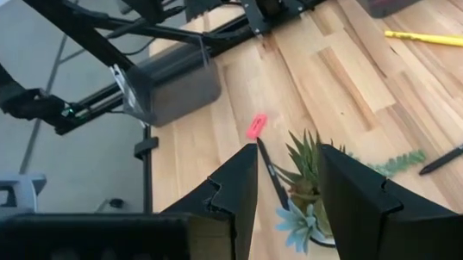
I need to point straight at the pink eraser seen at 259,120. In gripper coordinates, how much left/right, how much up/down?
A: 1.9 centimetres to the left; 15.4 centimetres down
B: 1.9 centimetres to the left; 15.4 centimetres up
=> A: 1.9 centimetres to the left; 15.4 centimetres down
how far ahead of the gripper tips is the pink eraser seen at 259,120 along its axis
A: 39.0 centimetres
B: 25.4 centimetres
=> A: 39.0 centimetres
